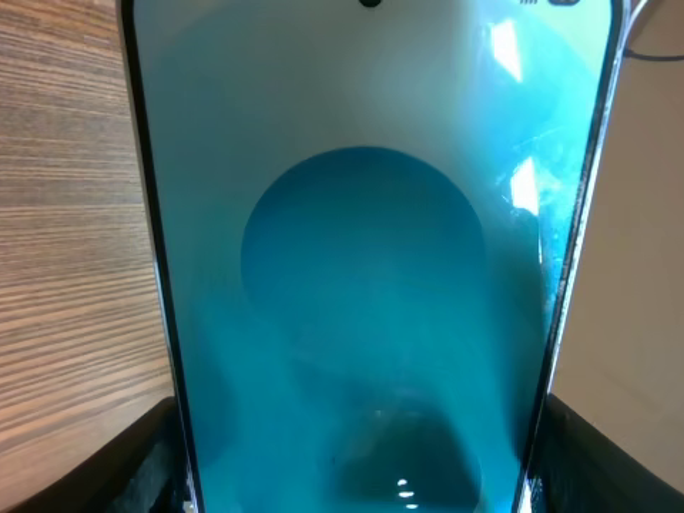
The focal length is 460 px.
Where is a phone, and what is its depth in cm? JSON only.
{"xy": [372, 130], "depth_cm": 6.7}
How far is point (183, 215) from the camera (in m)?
0.069
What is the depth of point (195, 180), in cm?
6.8
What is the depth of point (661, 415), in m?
0.758
